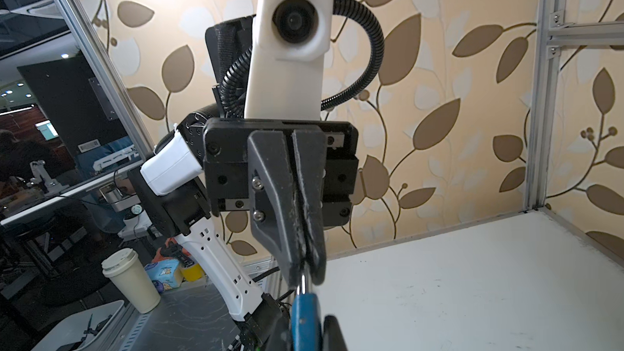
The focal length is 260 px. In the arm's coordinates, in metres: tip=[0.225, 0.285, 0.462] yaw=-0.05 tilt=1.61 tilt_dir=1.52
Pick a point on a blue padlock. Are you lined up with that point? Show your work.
Blue padlock: at (304, 339)
Going straight down, the gripper lands at: (305, 331)
Offset right in the picture ~ 0.004 m
Offset up in the picture ~ -0.013 m
Picture right, in the arm's axes = (cos(yaw), sin(yaw)) = (cos(-0.05), sin(-0.05)) = (0.999, -0.050)
Picture up, in the arm's axes = (-sin(yaw), cos(yaw)) = (0.050, 0.999)
Move = offset right * picture right + offset up * picture up = 0.004 * (0.999, -0.050) + (-0.013) * (0.050, 0.999) = (0.003, -0.013) m
New position = tip + move = (0.225, 0.285) + (0.003, -0.013) = (0.228, 0.272) m
Length of the move = sqrt(0.003**2 + (-0.013)**2) = 0.013 m
Lined up (within 0.02 m)? 0.013 < 0.02, so yes
